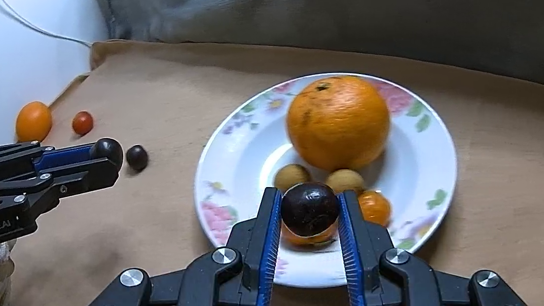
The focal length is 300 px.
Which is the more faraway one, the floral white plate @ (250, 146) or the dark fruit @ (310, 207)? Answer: floral white plate
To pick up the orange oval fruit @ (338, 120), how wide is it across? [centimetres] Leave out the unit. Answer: 7.0
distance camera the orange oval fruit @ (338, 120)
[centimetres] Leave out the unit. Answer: 18.7
